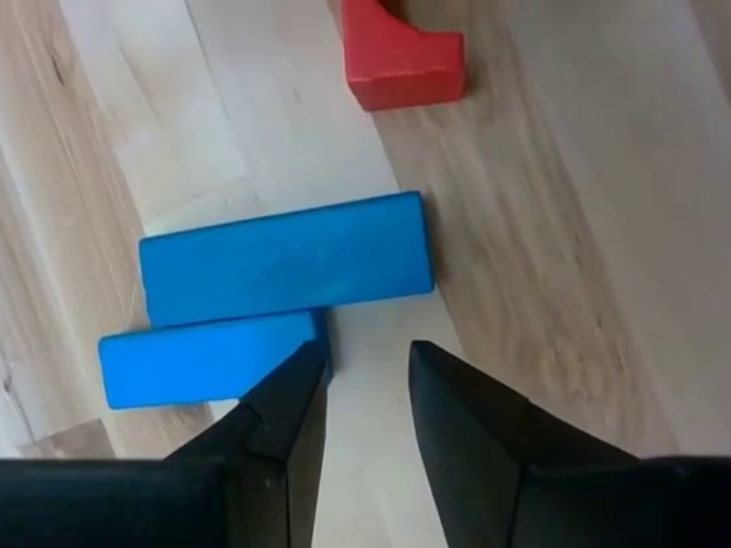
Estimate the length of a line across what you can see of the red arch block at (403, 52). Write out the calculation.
Actual size ~ 2.9 cm
Endpoints: (343, 57), (464, 47)
Apparent size = sqrt((464 - 343)**2 + (57 - 47)**2) = 121 px
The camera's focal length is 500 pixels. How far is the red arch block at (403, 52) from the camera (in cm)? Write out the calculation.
Depth = focal length * actual size / apparent size = 500 * 2.9 / 121 = 12.0 cm
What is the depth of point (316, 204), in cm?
15.8
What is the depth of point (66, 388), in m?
0.184
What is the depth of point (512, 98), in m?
0.144
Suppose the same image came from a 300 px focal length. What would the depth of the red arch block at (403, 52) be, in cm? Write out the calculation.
Depth = focal length * actual size / apparent size = 300 * 2.9 / 121 = 7.2 cm
